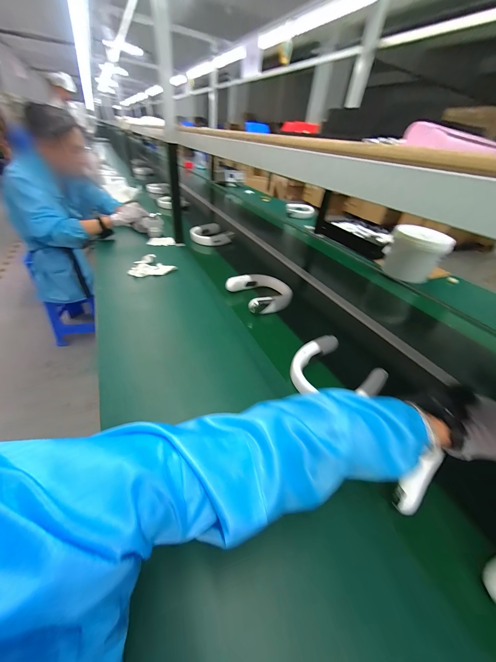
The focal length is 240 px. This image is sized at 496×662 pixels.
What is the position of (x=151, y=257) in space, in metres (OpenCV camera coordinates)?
(-0.405, -0.307, 1.001)

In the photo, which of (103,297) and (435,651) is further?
(103,297)

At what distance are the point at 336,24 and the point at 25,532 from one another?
2537 millimetres

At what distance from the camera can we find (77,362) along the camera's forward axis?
5.104 feet

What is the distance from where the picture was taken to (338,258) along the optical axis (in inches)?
57.00

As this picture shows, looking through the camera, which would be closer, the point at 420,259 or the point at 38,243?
the point at 420,259

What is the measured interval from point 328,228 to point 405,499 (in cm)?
149.4

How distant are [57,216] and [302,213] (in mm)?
1570

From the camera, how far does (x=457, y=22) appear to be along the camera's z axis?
87.8 centimetres

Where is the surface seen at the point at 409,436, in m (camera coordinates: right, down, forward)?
(0.191, 0.124, 0.282)

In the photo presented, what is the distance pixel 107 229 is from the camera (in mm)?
1106

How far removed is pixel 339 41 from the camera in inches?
60.57

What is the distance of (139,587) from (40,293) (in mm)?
1482

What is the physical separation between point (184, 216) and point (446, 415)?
6.613 feet

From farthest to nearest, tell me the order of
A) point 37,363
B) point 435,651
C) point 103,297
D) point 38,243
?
1. point 37,363
2. point 38,243
3. point 103,297
4. point 435,651

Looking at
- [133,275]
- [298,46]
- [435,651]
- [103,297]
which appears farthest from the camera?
[298,46]

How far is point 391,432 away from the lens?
28.8 cm

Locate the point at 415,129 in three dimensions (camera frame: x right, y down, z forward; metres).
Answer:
(0.205, -0.246, 0.292)

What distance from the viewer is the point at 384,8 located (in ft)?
3.630

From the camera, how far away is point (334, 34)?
1.560m

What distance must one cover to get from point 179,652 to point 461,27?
1918mm

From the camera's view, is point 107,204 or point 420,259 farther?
point 107,204

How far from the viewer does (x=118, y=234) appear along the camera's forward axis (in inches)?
49.19
